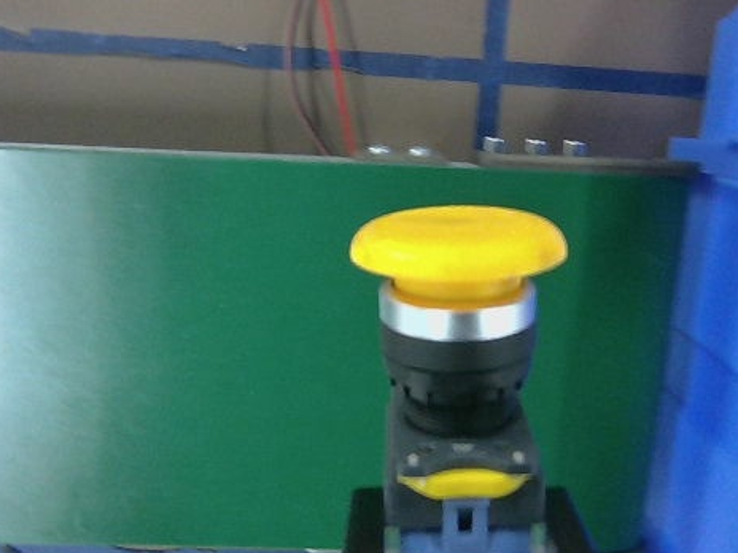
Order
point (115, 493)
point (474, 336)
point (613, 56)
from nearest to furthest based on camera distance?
point (474, 336), point (115, 493), point (613, 56)

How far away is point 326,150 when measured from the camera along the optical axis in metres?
0.318

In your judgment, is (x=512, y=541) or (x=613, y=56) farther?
(x=613, y=56)

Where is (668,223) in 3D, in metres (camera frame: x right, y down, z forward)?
(0.106, -0.019, 0.255)

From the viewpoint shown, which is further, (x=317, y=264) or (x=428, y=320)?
(x=317, y=264)

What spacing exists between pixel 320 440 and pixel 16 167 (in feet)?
0.462

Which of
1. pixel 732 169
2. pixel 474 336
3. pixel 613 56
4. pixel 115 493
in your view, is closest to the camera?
pixel 474 336

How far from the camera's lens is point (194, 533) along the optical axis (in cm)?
28.1

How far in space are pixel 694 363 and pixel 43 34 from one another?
0.291 m

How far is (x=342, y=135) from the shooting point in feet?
1.040

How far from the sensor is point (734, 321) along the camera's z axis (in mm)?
250

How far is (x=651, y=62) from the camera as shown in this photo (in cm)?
30.9

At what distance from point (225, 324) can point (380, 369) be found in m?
0.058

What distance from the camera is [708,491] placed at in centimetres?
26.1

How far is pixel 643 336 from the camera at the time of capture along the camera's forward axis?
265 mm

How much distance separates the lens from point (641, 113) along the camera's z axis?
0.314 meters

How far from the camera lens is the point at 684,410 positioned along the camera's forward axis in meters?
0.277

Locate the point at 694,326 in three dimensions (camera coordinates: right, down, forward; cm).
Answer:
(12.3, 1.9, 27.2)

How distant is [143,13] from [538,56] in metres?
0.166

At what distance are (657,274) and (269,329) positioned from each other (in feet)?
0.462

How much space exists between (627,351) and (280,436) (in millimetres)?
131

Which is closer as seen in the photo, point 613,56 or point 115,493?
point 115,493

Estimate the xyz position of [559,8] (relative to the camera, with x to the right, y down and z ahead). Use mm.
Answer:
(80, -113, 304)
